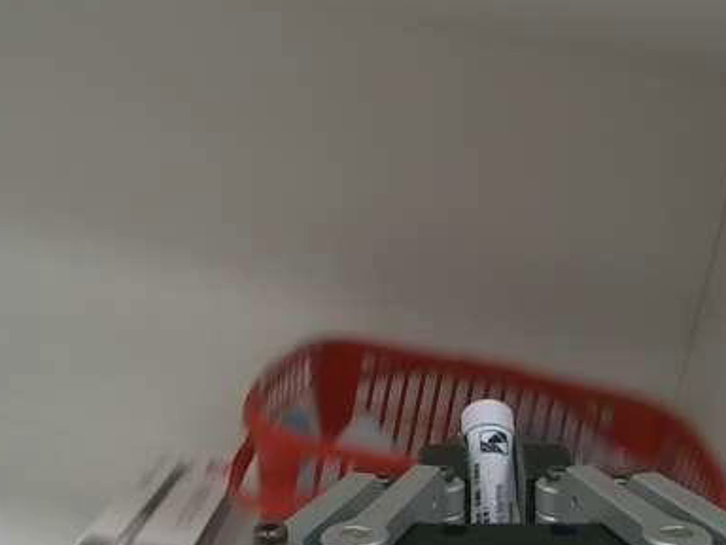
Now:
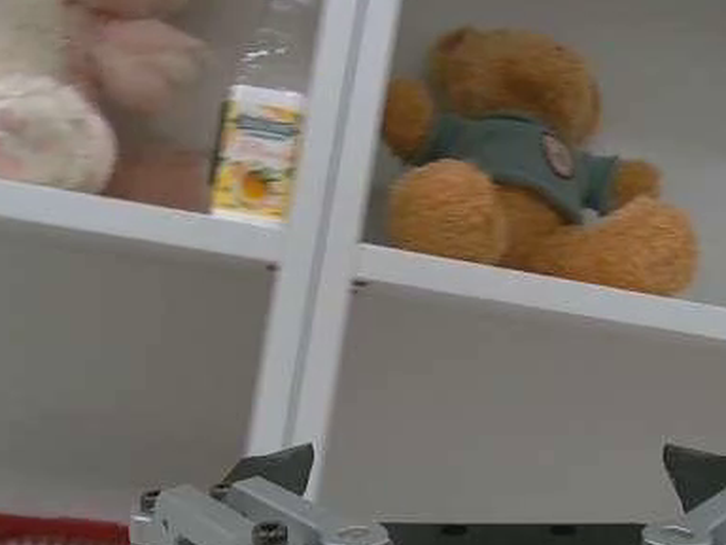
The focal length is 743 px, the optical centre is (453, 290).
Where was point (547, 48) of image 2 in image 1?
out of view
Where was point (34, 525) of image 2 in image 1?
[437, 359]
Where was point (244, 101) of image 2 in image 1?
out of view
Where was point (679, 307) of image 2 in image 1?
out of view
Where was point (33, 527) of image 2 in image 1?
[435, 361]
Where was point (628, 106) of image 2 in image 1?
out of view
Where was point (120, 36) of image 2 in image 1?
out of view
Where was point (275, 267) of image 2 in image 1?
out of view
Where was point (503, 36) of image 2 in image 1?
out of view
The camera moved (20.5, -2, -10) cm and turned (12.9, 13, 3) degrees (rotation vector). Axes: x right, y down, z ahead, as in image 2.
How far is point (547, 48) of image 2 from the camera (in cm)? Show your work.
Match in image 1: out of view, so can't triangulate
Depth by eye ≈ 53.8 cm
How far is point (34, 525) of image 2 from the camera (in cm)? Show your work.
Match in image 1: (437, 359)
Lens distortion: small
Without the rotation = (437, 359) rotated by (-12.9, -13, -3) degrees = (267, 546)
Shift in x = 267 − 34 = 233 px
Pixels from centre = 267 − 453 = -186 px
Depth = (focal length × move right − pixels from centre × move ahead) / shift = (743 × 20.5 − (-186) × (-10)) / 233 = (15231.5 − 1860) / 233 = 13371.5 / 233 = 57.4 cm
